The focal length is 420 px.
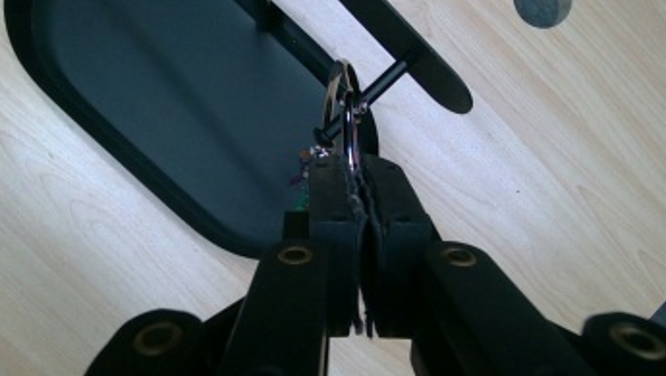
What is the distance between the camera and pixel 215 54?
31.3 centimetres

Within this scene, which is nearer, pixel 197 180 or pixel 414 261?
pixel 414 261

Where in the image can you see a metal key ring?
(346,108)

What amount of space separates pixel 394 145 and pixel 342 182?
0.761 feet

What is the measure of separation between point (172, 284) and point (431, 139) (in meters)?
0.231

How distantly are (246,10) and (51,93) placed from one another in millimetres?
159

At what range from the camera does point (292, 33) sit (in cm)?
31.5

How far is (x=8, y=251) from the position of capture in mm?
306

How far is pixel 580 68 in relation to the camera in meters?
0.346

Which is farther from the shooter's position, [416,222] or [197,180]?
[197,180]

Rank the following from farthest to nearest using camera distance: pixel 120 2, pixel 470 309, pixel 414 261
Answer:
pixel 120 2 → pixel 414 261 → pixel 470 309

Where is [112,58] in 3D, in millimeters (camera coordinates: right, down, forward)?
(-166, -98, 306)

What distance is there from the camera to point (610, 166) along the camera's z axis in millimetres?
352

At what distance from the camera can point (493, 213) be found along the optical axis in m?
0.343

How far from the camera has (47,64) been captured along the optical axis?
30.2cm

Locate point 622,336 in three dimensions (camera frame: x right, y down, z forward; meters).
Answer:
(0.040, 0.020, 0.059)

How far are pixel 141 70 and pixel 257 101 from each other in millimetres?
90

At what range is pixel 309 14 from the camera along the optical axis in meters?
0.321
